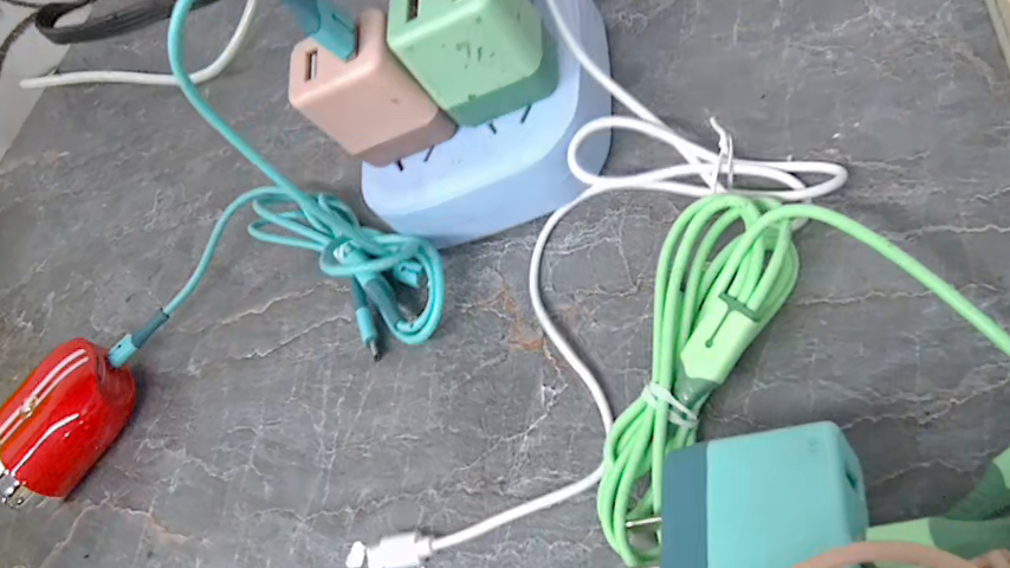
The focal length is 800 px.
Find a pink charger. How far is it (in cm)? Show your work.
Pixel: (364, 91)
Edge pixels: (315, 127), (406, 70)
Span in the image = √((406 − 315)² + (127 − 70)²) = 107 px
Physical span ≈ 3.9 cm
Distance from the camera = focal length × physical span ÷ span in the image = 800 × 3.9 ÷ 107 = 29.2 cm
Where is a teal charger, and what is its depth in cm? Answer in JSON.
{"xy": [763, 525], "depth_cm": 18.2}
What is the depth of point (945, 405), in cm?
20.8
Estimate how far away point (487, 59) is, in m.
0.265
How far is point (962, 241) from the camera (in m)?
0.223
